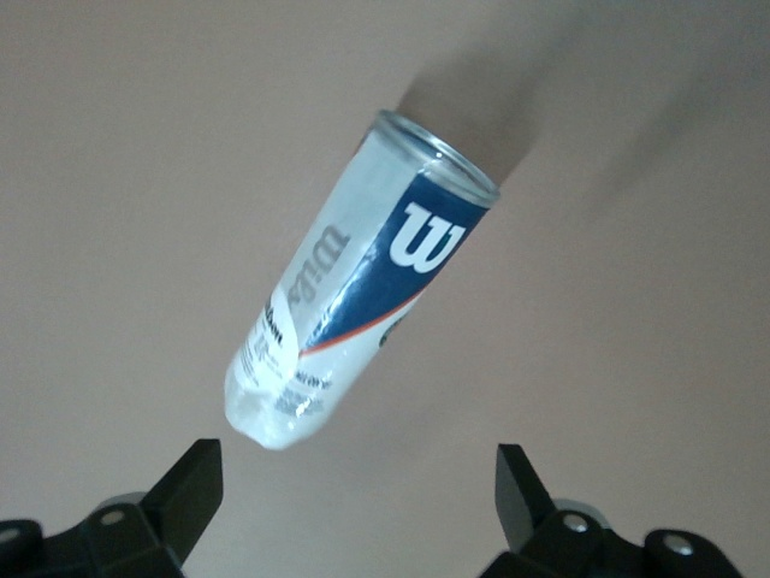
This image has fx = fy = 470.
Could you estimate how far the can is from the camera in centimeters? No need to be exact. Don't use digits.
Twenty-two centimetres
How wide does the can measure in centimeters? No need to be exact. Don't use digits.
Seven centimetres
